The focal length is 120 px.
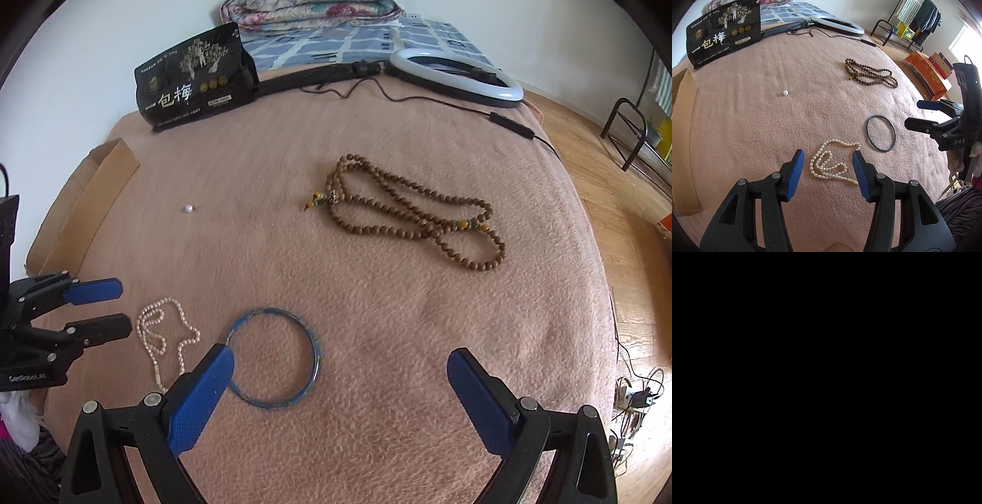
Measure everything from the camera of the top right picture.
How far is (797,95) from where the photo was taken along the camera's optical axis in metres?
0.185

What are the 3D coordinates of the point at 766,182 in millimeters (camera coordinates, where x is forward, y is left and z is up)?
(65, 41, -40)

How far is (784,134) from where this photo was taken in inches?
5.93

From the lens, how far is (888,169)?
165 millimetres

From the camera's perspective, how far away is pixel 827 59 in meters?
0.251

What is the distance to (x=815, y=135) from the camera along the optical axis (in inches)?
6.39

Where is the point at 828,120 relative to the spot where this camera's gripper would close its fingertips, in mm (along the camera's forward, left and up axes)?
(47, -2, 37)

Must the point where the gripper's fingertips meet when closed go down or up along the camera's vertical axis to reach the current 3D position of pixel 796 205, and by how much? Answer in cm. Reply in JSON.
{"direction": "down", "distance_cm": 6.5}

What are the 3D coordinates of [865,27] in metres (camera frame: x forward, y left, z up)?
(1.473, -0.640, 1.608)

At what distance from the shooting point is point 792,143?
14.9 cm

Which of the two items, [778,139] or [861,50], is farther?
[861,50]

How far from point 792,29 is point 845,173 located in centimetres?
42.5

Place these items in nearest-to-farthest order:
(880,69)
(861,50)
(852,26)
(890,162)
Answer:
(890,162) < (880,69) < (861,50) < (852,26)

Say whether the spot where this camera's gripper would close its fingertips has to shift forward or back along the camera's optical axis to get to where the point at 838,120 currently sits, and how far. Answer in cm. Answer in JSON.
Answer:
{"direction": "forward", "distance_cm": 5.2}

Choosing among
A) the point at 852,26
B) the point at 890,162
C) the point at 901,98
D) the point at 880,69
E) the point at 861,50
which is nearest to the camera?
the point at 890,162

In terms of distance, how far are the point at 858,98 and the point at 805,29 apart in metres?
0.337

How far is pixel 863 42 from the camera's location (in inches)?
14.79

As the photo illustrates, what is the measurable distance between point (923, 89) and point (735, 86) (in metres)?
1.723

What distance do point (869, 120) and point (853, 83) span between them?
0.278 feet

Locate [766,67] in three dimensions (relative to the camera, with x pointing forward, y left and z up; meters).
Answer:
(0.197, 0.122, 0.108)

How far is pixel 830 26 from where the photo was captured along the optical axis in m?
0.348

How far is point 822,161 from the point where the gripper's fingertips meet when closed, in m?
0.024

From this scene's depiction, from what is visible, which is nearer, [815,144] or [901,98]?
[815,144]

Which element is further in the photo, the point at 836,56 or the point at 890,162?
the point at 836,56

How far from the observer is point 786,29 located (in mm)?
281

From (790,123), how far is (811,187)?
0.089 meters

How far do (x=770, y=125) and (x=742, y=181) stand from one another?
0.098m
